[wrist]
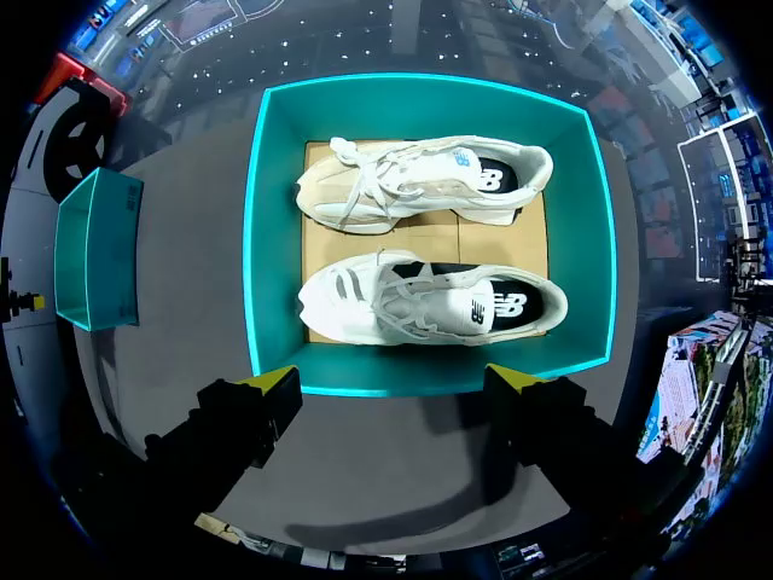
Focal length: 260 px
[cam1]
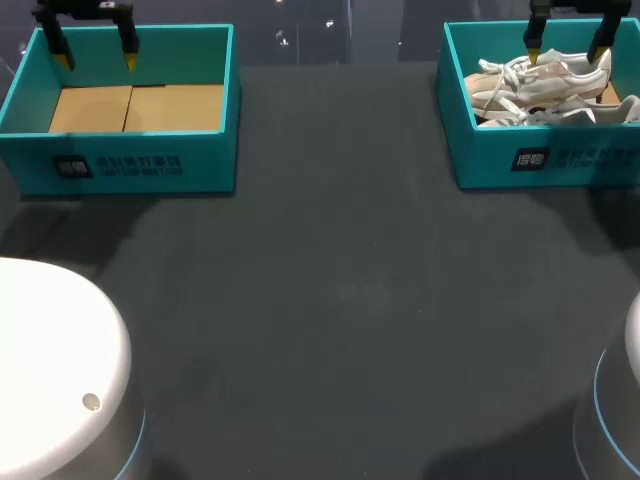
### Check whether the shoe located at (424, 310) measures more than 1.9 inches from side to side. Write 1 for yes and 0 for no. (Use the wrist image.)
1

